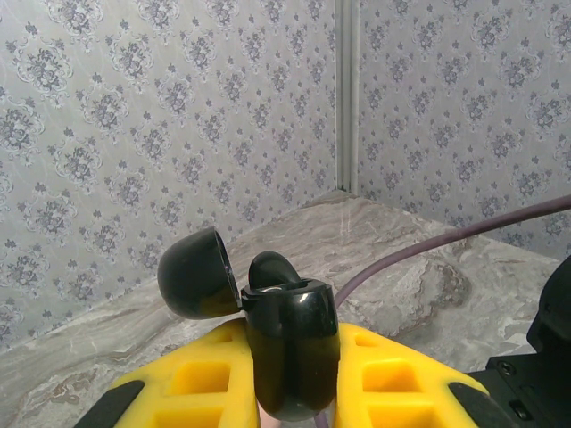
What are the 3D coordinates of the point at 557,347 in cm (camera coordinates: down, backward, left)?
(6.1, -15.9, -12.3)

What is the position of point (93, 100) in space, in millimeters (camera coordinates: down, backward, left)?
(-167, -505, 286)

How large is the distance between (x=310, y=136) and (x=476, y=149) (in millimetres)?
359

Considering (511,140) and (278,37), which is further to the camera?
(278,37)

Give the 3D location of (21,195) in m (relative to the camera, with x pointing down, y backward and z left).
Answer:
(-0.026, -0.477, 0.369)

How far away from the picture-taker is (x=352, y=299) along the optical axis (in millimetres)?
549

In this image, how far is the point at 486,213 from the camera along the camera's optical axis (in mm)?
729

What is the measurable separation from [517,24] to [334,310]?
2.337ft

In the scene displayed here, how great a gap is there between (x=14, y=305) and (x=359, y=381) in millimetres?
617

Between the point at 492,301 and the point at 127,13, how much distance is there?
68.7cm

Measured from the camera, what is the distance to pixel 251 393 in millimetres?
60

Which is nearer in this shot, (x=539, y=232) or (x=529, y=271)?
(x=529, y=271)

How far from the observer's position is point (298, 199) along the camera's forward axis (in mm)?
873

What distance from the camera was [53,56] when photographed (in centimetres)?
46.0

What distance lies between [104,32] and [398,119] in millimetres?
600

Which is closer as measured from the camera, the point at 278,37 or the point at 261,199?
the point at 278,37

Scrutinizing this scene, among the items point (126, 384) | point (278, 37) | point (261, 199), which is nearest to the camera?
point (126, 384)

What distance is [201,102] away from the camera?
0.623m

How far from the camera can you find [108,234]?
573 mm

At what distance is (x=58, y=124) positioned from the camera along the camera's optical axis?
48.4 centimetres

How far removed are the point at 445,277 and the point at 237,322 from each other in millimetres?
567

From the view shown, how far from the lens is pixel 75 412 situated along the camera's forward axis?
1.336ft

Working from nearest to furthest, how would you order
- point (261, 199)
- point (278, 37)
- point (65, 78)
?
1. point (65, 78)
2. point (278, 37)
3. point (261, 199)
